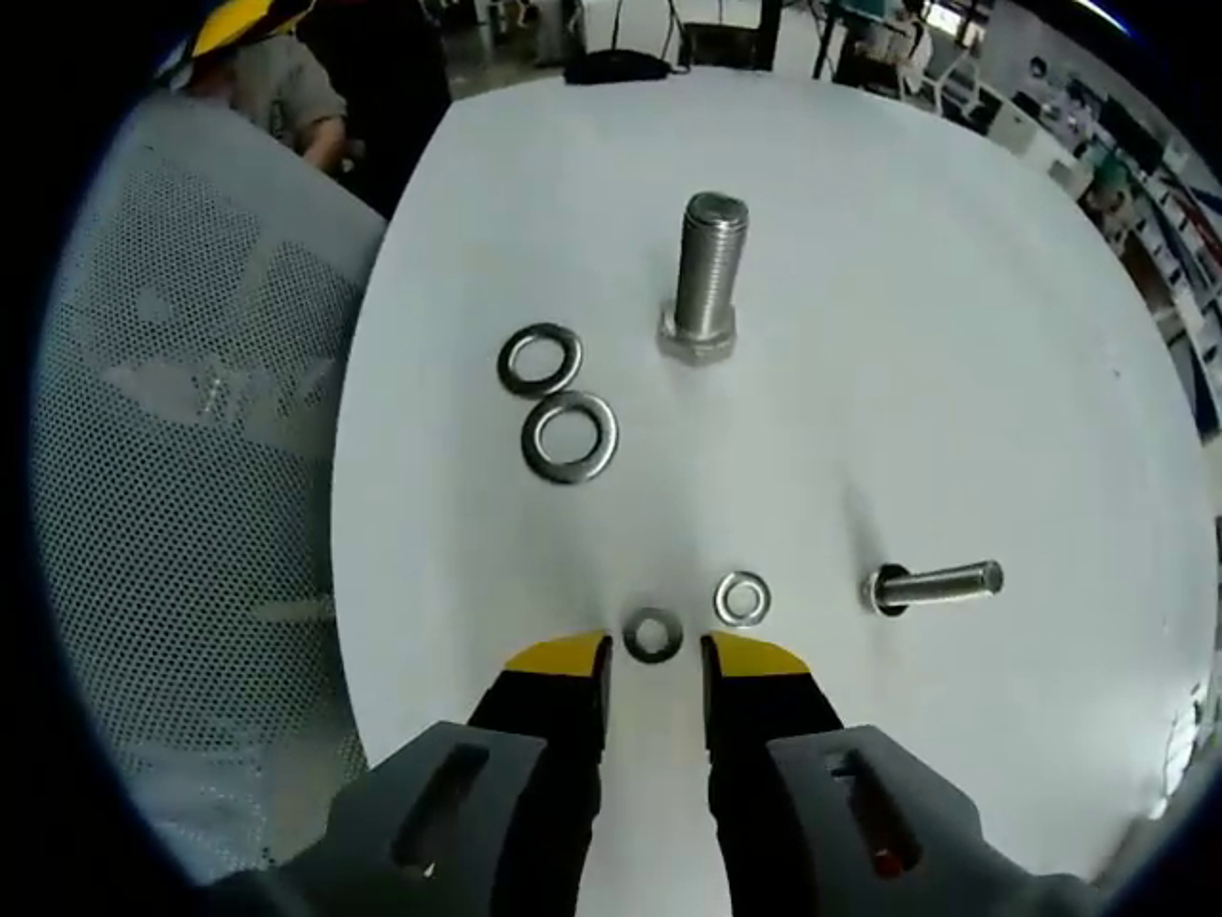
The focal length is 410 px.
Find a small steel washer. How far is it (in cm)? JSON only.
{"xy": [642, 616], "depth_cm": 12.5}
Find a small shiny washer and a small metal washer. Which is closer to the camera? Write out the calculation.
Small shiny washer: at (736, 581), depth ≈ 12.8 cm
Small metal washer: at (545, 386), depth ≈ 15.3 cm
Depths: 12.8 < 15.3
Closer to the camera: small shiny washer
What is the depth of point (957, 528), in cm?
13.1
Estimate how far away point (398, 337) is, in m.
0.169
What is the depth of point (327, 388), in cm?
18.8
